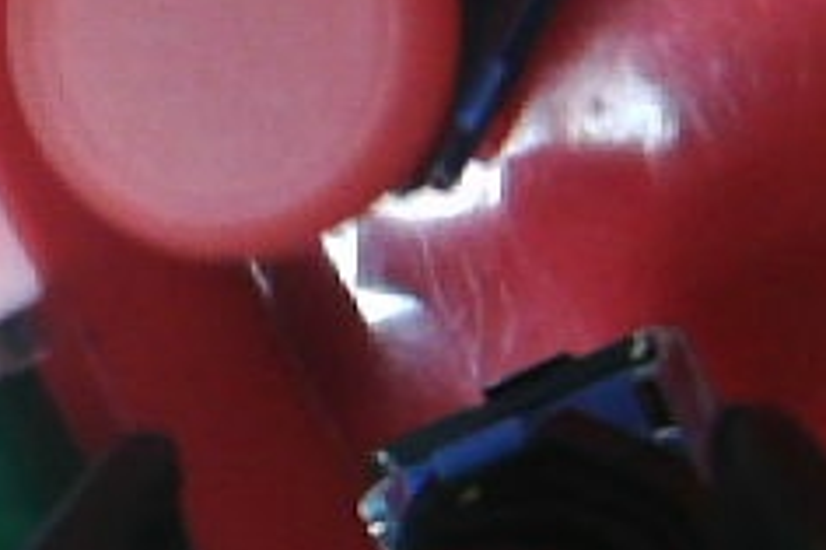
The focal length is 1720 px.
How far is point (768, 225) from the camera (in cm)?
20.8
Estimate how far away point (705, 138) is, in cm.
21.0
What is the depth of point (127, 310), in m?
0.200
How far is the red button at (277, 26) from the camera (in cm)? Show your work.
Actual span ≈ 3.7 cm
Endpoints: (12, 26), (456, 26)
Span in pixels = 456 - 12 = 444 px
Distance = focal length · actual span / span in pixels = 1720 · 3.7 / 444 = 14.3 cm
